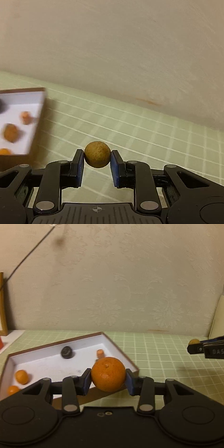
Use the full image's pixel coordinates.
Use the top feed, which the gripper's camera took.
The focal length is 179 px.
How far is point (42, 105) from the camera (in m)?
0.357
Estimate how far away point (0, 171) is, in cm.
26.3
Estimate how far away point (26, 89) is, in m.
0.409
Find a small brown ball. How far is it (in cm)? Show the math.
Location: (97, 154)
Opposite edges: (96, 168), (98, 140)
Apparent size = √((98 - 96)² + (168 - 140)²) = 28 px
Real size ≈ 2.2 cm
Depth = focal length · real size / apparent size = 179 · 2.2 / 28 = 14.1 cm
